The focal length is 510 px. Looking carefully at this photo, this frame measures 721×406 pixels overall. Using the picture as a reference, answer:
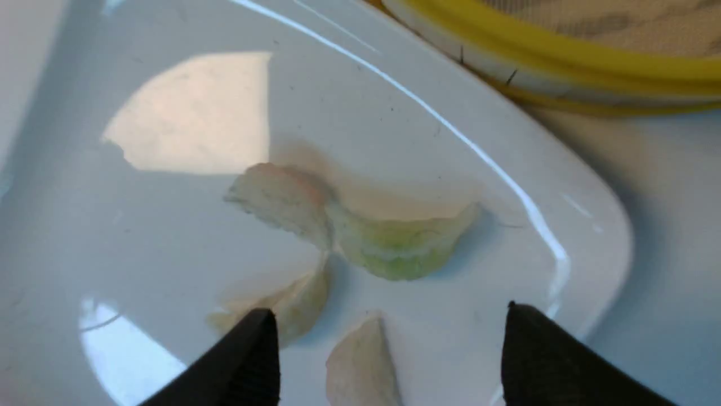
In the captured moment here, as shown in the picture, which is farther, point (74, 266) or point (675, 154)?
point (74, 266)

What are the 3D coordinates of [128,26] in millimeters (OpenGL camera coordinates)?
(-97, 74, -204)

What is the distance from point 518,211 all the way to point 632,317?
65mm

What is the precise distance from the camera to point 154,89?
21.3 centimetres

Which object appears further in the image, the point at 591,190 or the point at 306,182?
the point at 306,182

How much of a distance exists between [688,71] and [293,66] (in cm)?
13.4

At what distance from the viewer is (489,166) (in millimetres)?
196

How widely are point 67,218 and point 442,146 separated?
0.559 ft

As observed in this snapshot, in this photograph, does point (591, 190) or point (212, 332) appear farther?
point (212, 332)

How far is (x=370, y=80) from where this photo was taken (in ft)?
0.641

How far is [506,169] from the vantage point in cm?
19.2

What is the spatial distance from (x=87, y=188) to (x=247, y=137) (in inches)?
3.13

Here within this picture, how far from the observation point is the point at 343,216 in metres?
0.209

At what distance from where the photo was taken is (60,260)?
0.777 feet

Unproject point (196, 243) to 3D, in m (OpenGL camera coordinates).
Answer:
(-0.077, -0.014, -0.224)

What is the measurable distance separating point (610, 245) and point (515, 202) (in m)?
0.036

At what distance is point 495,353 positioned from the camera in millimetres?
212

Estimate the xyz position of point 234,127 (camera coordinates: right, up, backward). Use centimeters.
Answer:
(-5.7, 3.5, -21.1)

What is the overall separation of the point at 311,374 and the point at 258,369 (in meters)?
0.132

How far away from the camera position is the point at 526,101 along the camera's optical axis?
188mm

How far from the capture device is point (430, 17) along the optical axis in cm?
13.4
